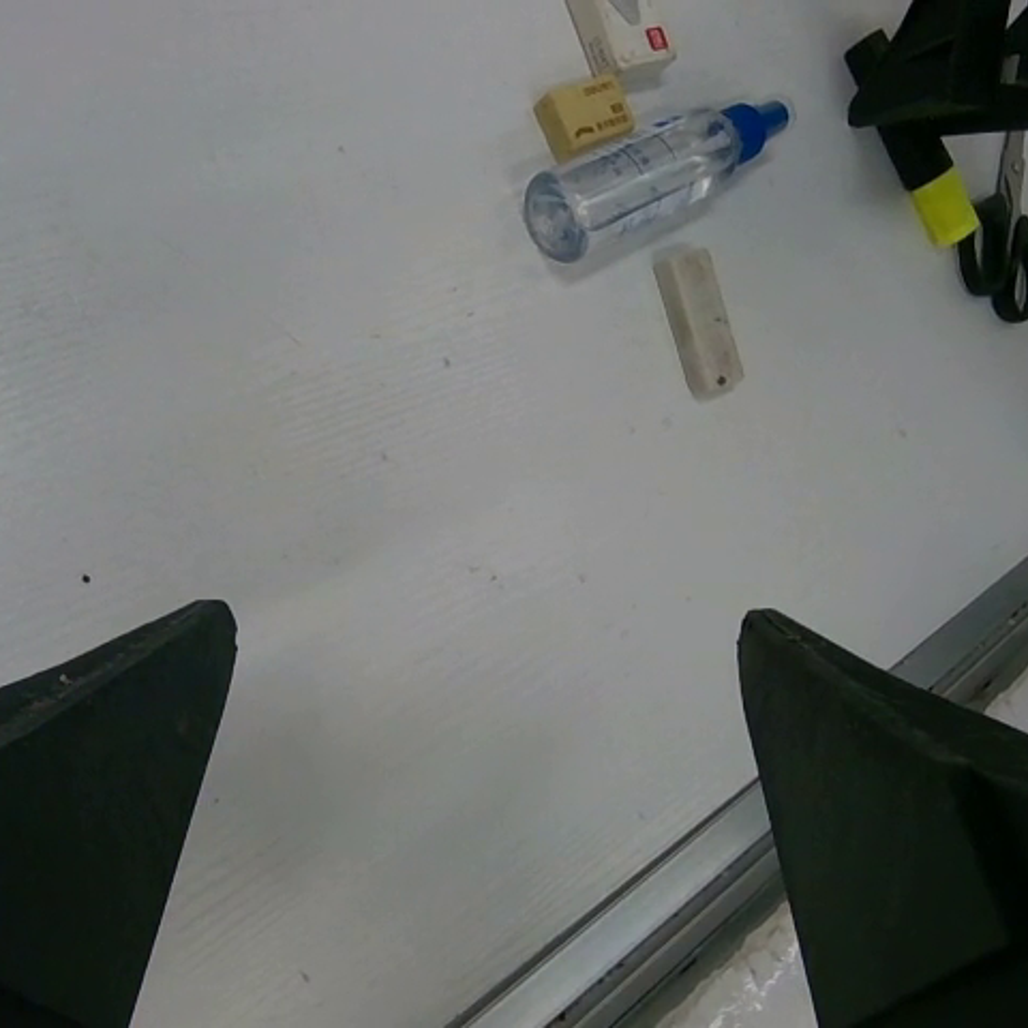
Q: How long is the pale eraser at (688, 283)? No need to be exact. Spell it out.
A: Two inches
